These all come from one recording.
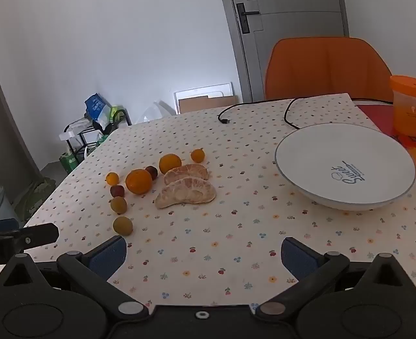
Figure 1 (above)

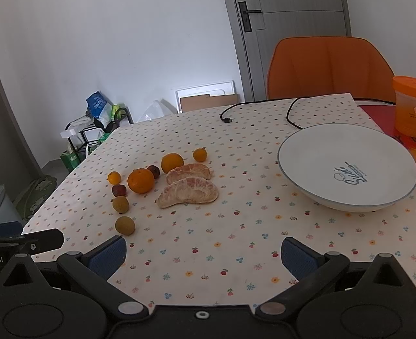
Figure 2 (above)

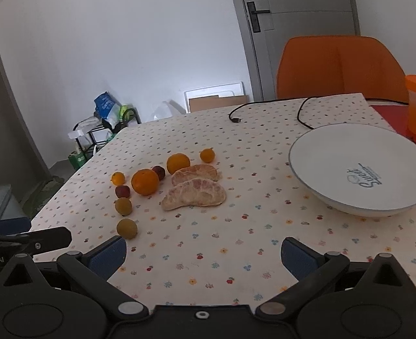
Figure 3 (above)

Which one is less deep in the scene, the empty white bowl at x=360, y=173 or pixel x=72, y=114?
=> empty white bowl at x=360, y=173
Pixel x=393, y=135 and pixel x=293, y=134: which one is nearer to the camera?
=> pixel x=393, y=135
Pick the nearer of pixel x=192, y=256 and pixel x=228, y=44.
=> pixel x=192, y=256
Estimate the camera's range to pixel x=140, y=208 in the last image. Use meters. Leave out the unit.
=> 0.35
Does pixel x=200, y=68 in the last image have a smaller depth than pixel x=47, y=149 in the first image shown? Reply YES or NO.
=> YES
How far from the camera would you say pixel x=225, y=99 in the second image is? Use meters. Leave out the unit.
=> 1.77
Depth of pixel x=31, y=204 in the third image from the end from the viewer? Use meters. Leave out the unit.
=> 1.96
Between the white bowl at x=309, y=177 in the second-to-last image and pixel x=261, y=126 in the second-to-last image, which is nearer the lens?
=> white bowl at x=309, y=177 in the second-to-last image
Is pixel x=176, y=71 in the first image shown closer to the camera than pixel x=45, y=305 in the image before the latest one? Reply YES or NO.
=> NO
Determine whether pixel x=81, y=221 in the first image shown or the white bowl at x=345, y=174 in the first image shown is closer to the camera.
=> white bowl at x=345, y=174 in the first image shown
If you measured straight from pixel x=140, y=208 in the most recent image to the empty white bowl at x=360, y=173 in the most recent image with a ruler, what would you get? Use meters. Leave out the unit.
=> 0.32
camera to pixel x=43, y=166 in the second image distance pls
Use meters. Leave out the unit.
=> 2.45
